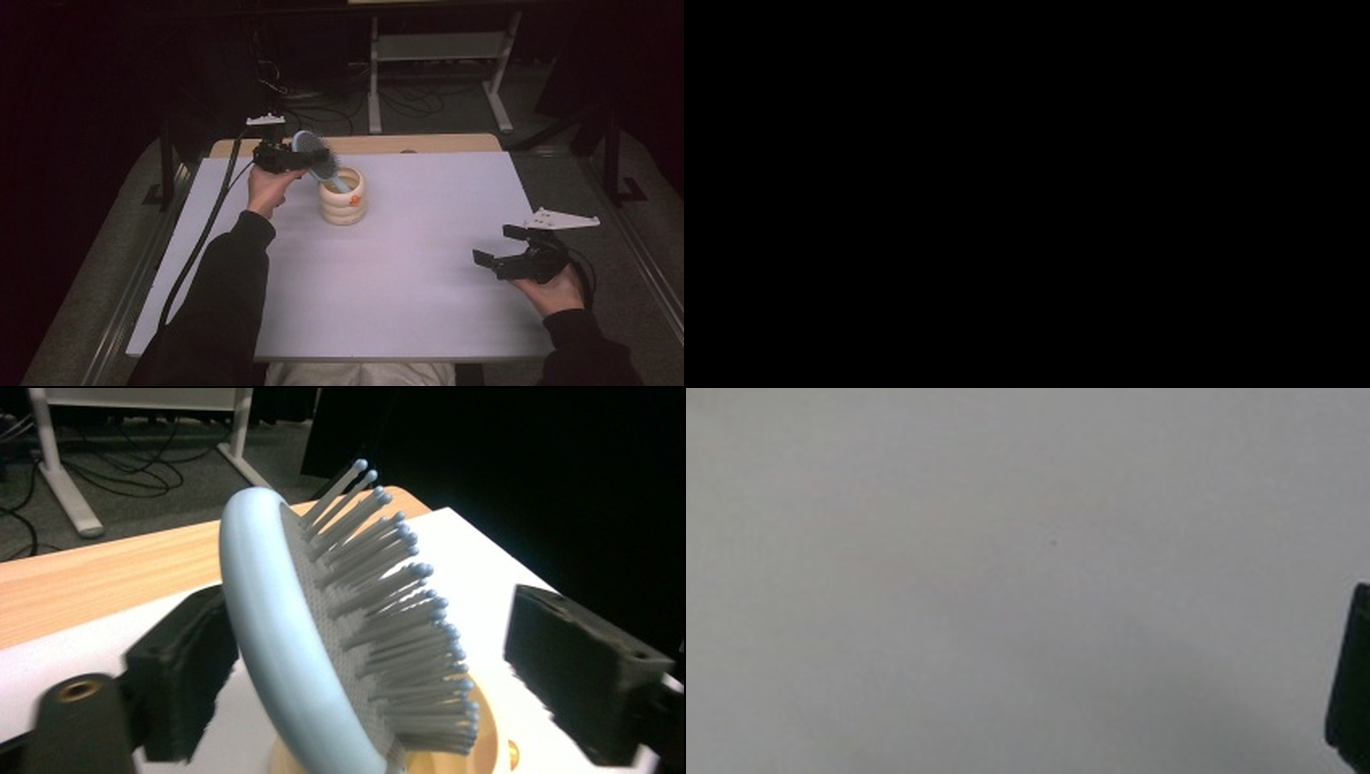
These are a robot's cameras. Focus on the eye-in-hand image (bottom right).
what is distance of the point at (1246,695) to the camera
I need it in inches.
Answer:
About 8 inches.
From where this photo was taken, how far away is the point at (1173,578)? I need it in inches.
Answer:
9 inches from the camera.
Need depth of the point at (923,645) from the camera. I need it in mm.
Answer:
The depth is 206 millimetres.
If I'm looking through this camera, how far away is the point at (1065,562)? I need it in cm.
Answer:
22 centimetres or so.
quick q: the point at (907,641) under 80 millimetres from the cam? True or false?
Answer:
false
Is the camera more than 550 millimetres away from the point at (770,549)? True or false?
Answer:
false
